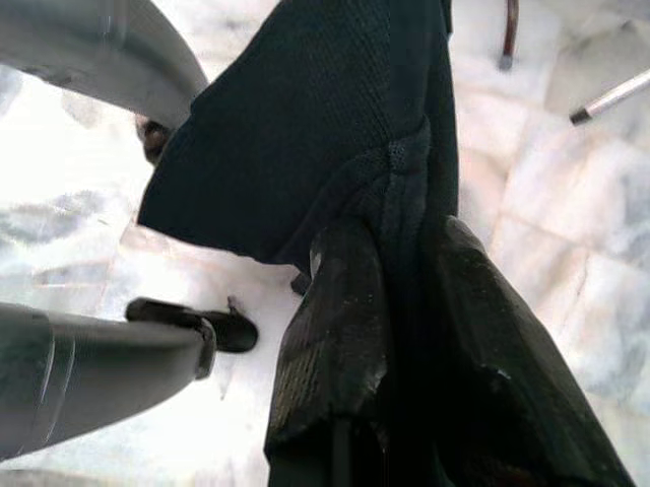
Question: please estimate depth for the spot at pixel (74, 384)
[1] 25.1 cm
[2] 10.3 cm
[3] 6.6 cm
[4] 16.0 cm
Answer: 1

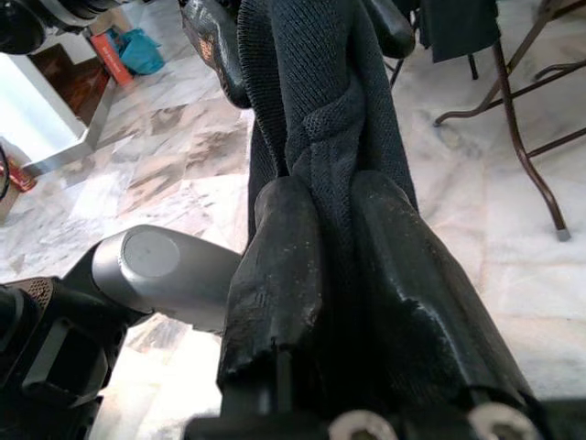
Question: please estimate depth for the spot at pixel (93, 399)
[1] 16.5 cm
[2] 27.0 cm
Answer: 2

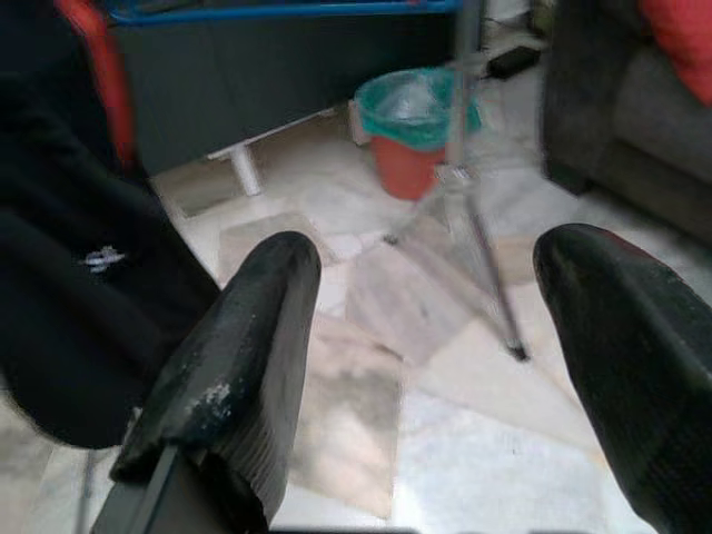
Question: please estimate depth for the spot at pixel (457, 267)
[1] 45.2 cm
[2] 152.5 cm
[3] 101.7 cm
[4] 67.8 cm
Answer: 3

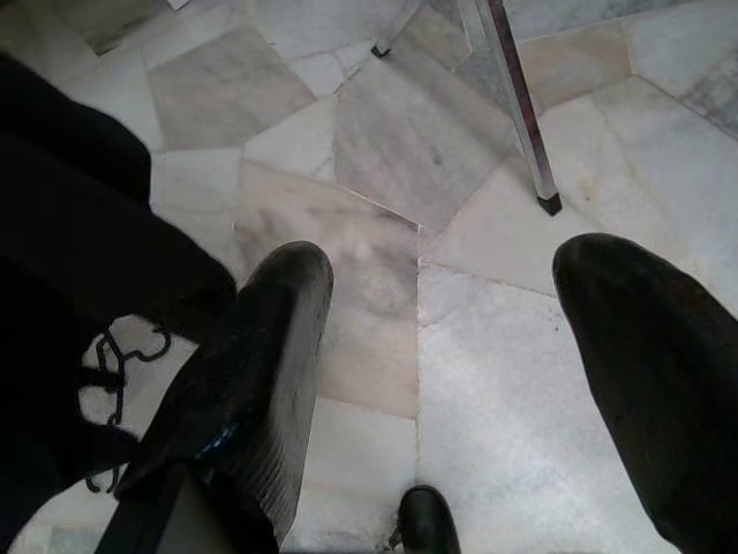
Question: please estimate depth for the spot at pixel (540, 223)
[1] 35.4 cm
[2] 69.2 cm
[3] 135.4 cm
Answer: 2

